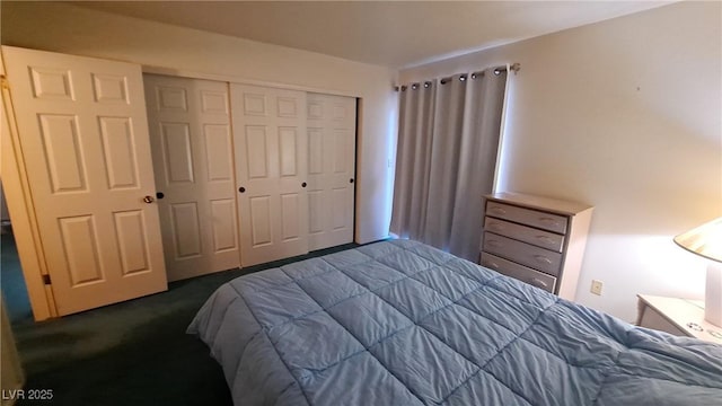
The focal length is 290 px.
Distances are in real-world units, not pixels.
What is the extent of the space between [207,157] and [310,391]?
2.54 m

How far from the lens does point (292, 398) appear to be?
0.90m

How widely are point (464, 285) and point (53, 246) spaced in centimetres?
287

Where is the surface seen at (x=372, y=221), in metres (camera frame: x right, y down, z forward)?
(0.16, 0.26, 4.05)

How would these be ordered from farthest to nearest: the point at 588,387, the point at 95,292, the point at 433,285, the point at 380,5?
the point at 95,292
the point at 380,5
the point at 433,285
the point at 588,387

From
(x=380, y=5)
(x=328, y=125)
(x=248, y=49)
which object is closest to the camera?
(x=380, y=5)

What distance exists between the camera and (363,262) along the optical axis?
1845 mm

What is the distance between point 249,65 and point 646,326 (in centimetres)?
360

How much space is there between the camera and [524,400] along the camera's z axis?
0.90 m

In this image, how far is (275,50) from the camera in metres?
2.92

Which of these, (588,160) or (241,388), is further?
(588,160)

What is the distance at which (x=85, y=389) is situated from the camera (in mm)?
1615

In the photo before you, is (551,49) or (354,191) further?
(354,191)

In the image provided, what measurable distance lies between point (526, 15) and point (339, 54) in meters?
1.78

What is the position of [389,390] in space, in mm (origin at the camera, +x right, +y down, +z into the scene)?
(90, 586, 919)

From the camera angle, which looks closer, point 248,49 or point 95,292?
point 95,292

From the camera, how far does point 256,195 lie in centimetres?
312

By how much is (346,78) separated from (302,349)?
3.04m

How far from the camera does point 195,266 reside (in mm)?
2941

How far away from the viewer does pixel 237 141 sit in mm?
2895

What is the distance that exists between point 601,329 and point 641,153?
1.52 m

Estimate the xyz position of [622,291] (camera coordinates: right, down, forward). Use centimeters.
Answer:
(197, 67, 222)

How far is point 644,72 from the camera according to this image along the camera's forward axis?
199 cm
